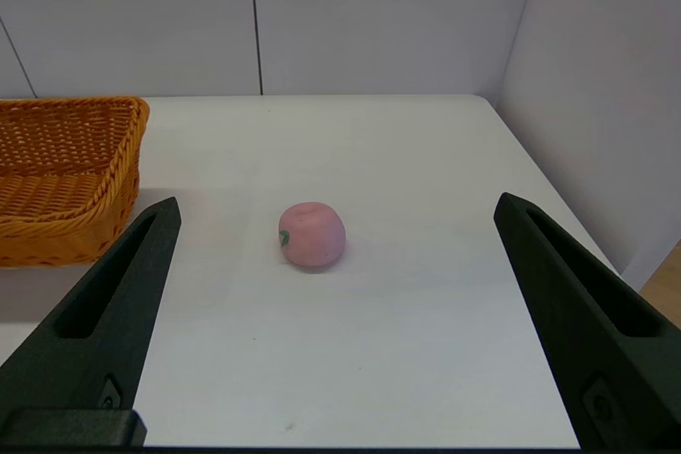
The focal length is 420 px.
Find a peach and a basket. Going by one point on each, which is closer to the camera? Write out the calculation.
Peach: at (311, 235), depth ≈ 37.0 cm
Basket: at (16, 186), depth ≈ 48.5 cm
Compare the depths: 37.0 < 48.5
Answer: peach
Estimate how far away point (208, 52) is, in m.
0.663
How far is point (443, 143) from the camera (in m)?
0.591
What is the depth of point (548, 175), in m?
0.546
